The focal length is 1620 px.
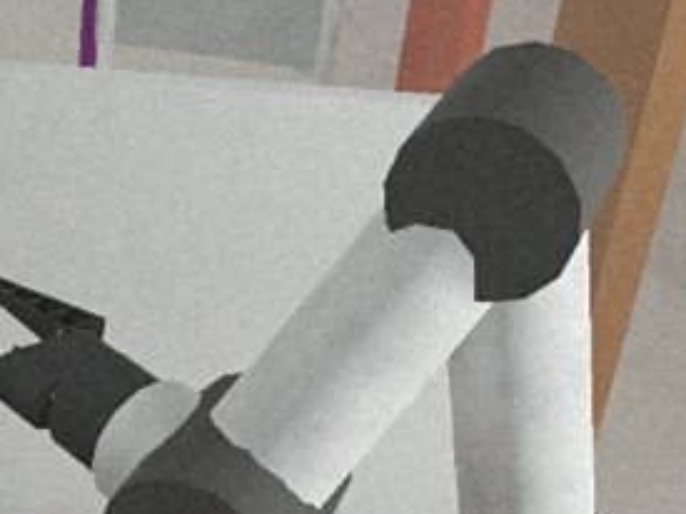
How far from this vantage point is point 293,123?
1288mm

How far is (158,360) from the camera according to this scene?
139.0 cm

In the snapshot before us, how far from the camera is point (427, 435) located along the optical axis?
146.4 cm

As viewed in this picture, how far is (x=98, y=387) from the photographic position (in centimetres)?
91.4

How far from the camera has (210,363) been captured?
1.40 metres
